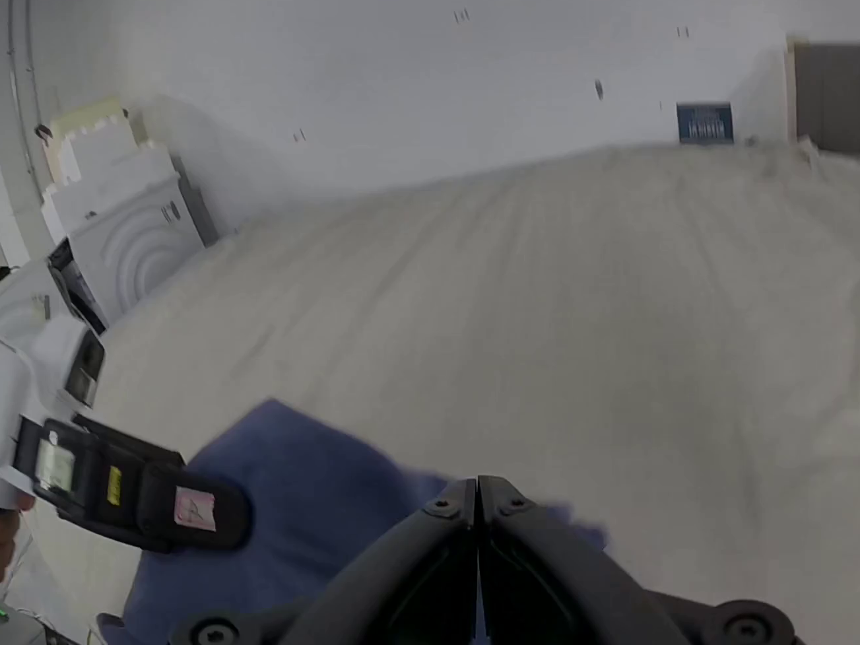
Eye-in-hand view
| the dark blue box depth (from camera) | 34.8 inches |
